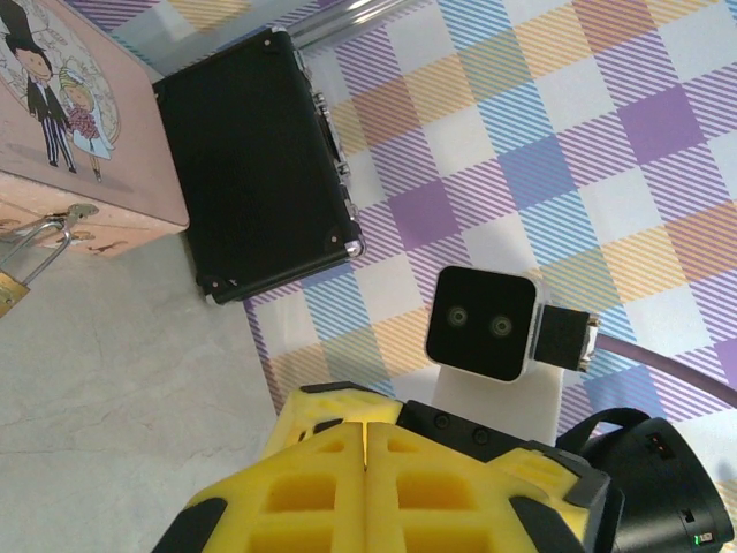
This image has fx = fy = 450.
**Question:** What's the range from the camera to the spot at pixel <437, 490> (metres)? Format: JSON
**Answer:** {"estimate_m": 0.072}

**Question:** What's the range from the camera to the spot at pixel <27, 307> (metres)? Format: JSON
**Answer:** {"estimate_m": 0.333}

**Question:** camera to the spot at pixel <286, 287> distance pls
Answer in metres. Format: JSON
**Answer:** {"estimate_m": 0.733}

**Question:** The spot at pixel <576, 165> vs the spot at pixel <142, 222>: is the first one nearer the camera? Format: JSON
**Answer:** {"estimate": false}

